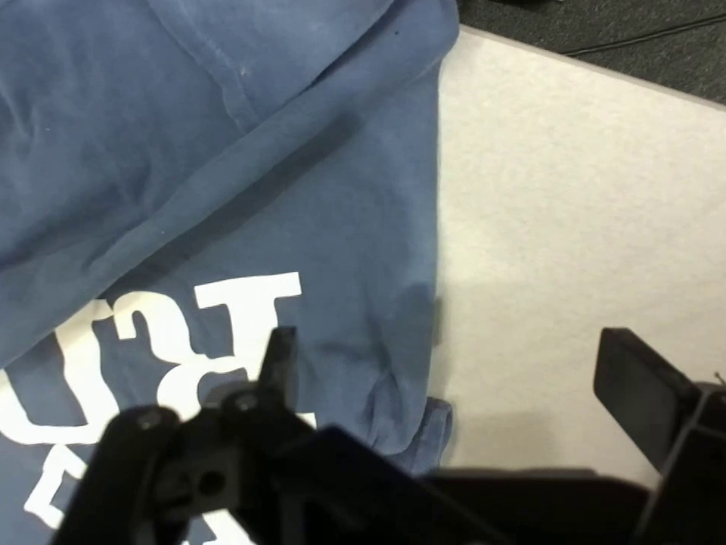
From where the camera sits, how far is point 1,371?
37.8 cm

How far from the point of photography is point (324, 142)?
0.981ft

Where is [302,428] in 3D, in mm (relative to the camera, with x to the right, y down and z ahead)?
(-12, 30, 105)

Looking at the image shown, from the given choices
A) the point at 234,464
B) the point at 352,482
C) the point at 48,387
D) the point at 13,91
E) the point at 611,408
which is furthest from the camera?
the point at 48,387

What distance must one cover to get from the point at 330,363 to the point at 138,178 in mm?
157

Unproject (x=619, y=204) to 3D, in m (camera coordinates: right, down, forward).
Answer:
(0.134, -0.036, 0.298)

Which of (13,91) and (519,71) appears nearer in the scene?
(519,71)

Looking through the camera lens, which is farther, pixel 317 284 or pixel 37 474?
pixel 37 474

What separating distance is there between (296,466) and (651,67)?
1084mm

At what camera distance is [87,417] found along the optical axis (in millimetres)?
381

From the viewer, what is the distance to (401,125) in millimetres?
293

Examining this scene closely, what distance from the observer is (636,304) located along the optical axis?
0.317m

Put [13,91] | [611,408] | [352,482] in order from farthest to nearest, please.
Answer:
1. [13,91]
2. [611,408]
3. [352,482]

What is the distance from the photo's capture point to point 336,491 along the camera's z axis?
84mm

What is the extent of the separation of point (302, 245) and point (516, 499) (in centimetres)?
23.9

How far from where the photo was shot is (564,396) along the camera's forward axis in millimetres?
344

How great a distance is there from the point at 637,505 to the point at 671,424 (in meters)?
0.046

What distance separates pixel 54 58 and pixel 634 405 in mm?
323

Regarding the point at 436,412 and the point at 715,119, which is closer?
the point at 715,119

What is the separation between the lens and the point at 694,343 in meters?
0.323

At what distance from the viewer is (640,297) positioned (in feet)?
1.036

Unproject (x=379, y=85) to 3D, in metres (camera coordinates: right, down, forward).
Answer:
(0.008, -0.094, 0.280)

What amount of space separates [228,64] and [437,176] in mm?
126
